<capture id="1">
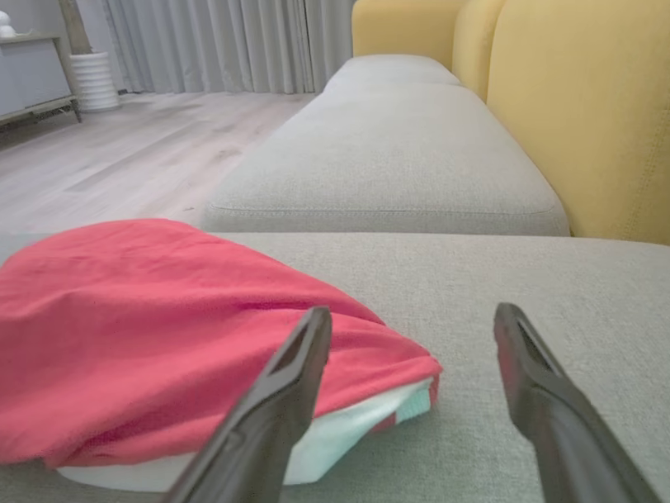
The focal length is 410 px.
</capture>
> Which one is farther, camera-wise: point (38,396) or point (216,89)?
Point (216,89)
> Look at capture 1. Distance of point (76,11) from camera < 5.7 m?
Yes
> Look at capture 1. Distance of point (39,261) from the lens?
0.228 m
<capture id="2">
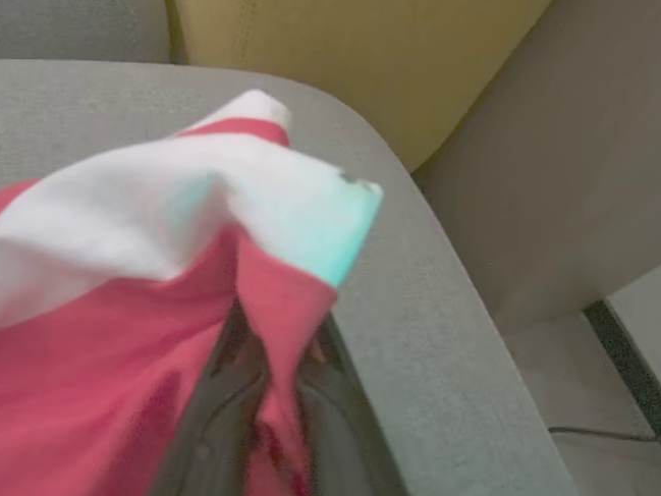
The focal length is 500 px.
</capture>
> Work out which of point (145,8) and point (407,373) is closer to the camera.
Point (407,373)
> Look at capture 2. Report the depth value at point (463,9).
0.407 m
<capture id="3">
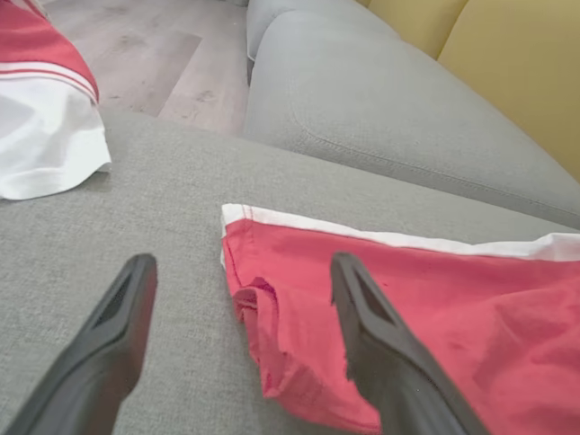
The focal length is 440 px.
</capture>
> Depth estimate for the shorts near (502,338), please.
0.249 m
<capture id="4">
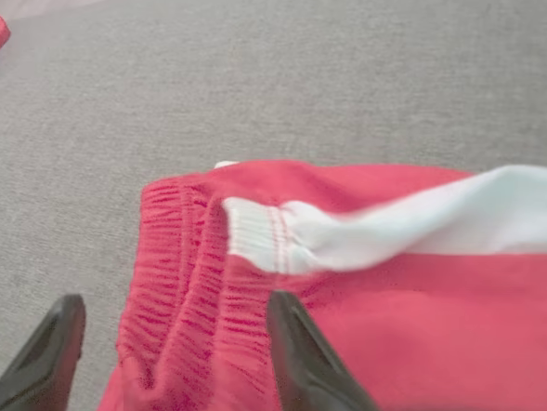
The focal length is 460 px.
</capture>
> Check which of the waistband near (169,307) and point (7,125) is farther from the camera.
Point (7,125)
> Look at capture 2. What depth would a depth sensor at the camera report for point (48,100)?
0.236 m
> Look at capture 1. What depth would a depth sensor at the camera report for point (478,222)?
0.541 m
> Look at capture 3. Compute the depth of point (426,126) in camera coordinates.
0.724 m
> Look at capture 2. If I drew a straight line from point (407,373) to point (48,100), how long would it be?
0.215 m
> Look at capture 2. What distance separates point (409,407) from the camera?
0.205 m
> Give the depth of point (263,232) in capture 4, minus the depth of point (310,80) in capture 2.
-0.289 m
